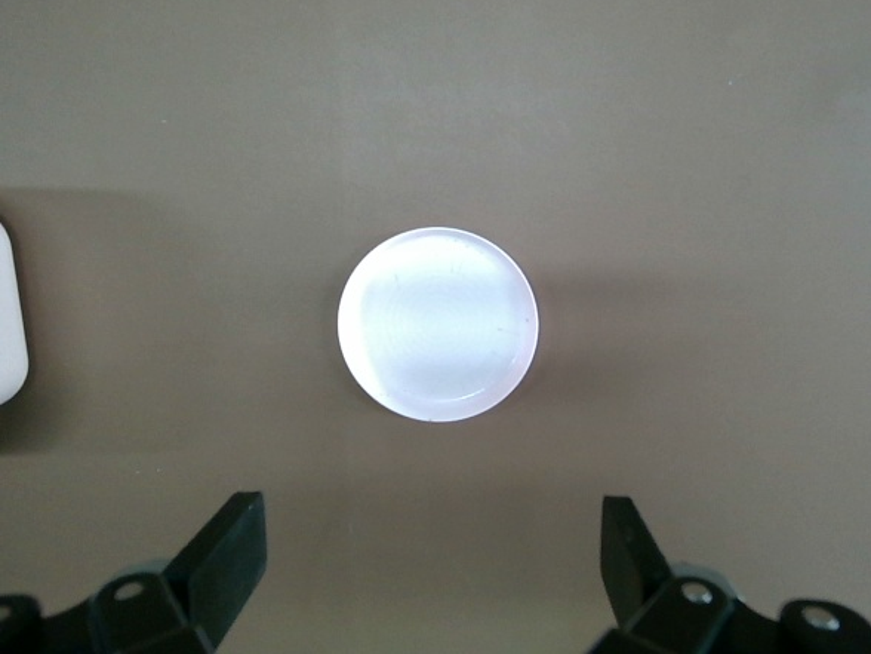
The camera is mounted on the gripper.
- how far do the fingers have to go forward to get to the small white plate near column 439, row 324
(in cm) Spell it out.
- thirty-nine centimetres
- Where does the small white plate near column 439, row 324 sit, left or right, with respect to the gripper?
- left
